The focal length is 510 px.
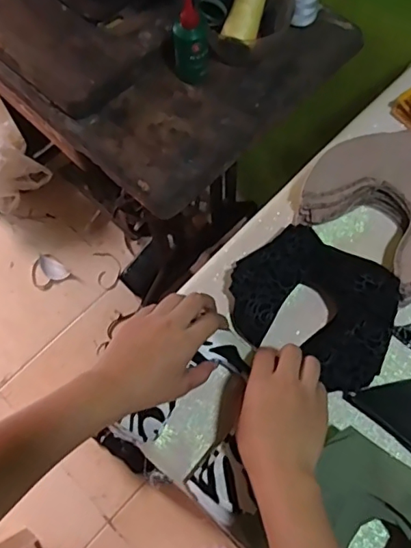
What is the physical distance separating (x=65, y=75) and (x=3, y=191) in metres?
0.793

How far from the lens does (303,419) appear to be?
16.47 inches

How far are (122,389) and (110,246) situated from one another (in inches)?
37.49

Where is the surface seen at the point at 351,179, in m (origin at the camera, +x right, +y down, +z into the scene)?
(0.159, -0.102, 0.544)

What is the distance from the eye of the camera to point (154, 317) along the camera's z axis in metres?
0.454

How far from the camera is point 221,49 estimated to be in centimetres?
64.8

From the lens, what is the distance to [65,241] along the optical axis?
136.2 cm

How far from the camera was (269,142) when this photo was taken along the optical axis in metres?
1.094

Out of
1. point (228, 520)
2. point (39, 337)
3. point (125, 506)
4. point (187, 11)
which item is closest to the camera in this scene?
point (228, 520)

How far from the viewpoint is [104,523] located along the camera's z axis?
3.644ft

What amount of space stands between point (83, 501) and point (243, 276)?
83.9cm

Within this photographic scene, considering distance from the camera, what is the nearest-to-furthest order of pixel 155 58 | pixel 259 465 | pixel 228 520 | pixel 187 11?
pixel 259 465
pixel 228 520
pixel 187 11
pixel 155 58

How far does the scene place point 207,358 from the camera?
488 millimetres

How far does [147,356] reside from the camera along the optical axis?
431mm

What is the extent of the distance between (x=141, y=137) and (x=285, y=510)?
17.38 inches

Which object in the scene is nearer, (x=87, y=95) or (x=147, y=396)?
(x=147, y=396)

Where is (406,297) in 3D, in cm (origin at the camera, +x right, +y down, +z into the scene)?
(20.4, 2.3, 51.2)

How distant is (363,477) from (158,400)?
0.180 metres

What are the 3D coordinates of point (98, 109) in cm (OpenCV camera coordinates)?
(-13.3, -20.4, 63.1)

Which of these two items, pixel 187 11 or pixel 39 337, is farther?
pixel 39 337

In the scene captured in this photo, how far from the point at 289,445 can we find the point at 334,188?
0.896 ft

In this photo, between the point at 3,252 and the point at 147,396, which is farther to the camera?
the point at 3,252

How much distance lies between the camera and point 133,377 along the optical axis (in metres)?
0.423
